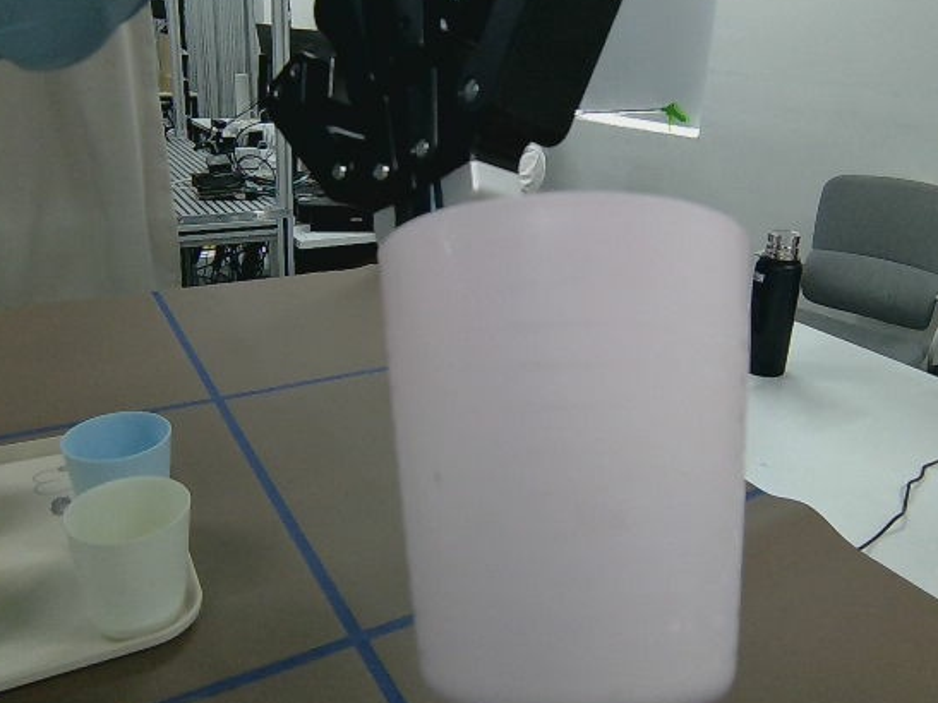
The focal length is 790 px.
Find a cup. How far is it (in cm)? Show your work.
Pixel: (146, 576)
Edge pixels: (119, 480), (156, 630)
Size in the image = sqrt((156 - 119)^2 + (630 - 480)^2) = 154 px
True size: about 10.1 cm
Depth = focal length * true size / size in the image = 790 * 10.1 / 154 = 51.8 cm
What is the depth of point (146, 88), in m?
1.632
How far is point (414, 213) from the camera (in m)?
0.235
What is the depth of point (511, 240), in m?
0.160
